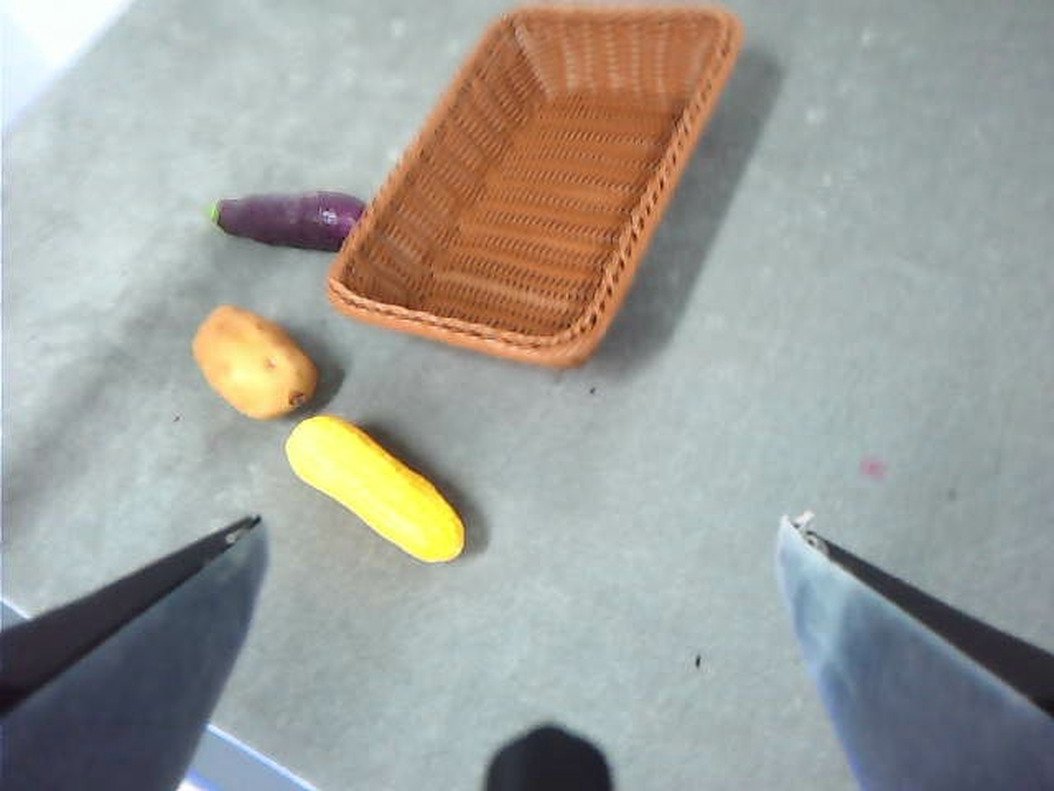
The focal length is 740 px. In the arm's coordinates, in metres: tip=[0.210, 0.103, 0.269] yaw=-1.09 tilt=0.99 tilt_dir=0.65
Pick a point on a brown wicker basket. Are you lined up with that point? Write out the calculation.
Brown wicker basket: pixel (503, 239)
Spot straight below the gripper: (673, 760)
Gap right in the image ≈ -0.086 m
Gap up in the image ≈ 0.326 m
Image right, in the arm's axes = (cos(yaw), sin(yaw)) = (cos(-1.09), sin(-1.09)) = (0.462, -0.887)
Image up, in the arm's axes = (-sin(yaw), cos(yaw)) = (0.887, 0.462)
Move = gap right × image right + gap up × image up = -0.086 × (0.462, -0.887) + 0.326 × (0.887, 0.462) = (0.249, 0.227) m
New position = tip + move = (0.210, 0.103) + (0.249, 0.227) = (0.459, 0.330) m
Length of the move = √(0.249² + 0.227²) = 0.337 m
Lined up (within 0.02 m)? 0.337 ≥ 0.02, so no
